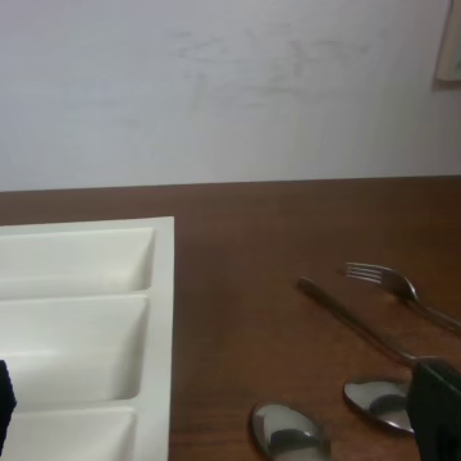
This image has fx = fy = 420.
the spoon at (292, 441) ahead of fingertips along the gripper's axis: 11 cm
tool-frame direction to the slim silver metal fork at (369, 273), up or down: Down
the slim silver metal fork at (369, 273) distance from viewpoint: 41 cm
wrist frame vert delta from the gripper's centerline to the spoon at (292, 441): Down: 16 cm
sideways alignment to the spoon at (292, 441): Right: 5 cm
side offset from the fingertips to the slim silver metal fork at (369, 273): Right: 16 cm
